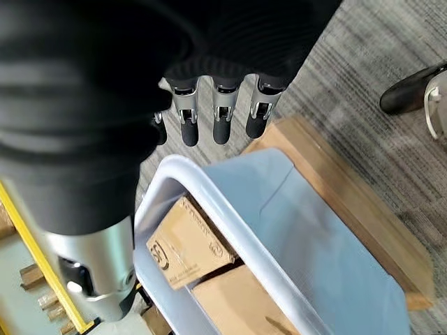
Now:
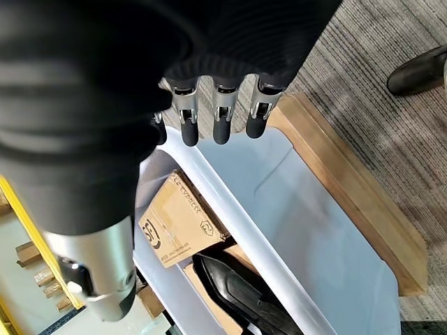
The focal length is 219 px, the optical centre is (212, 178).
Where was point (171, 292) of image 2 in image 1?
[179, 314]
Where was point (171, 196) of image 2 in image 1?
[180, 218]
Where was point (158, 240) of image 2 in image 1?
[167, 261]
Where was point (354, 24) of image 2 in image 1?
[345, 49]
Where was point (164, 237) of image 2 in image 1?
[173, 259]
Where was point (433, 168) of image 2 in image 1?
[431, 181]
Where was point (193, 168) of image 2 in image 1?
[202, 193]
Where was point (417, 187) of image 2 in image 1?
[417, 200]
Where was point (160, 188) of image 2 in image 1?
[169, 210]
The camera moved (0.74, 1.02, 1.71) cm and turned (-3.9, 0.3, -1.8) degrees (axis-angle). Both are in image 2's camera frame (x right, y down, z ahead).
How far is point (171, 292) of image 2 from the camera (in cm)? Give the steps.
Match in image 1: (179, 314)
Lens distortion: small
With the camera's turn undone = (179, 314) rotated by (3.9, -0.3, 1.8) degrees = (175, 293)
Shift in x = 175 − 171 = 4 px, too small to triangulate
Estimated depth ≈ 50.0 cm
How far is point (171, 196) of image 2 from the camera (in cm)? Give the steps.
Match in image 1: (180, 218)
Lens distortion: small
With the camera's turn undone = (180, 218) rotated by (3.9, -0.3, 1.8) degrees = (178, 202)
Shift in x = 178 − 171 = 7 px, too small to triangulate
Estimated depth ≈ 35.7 cm
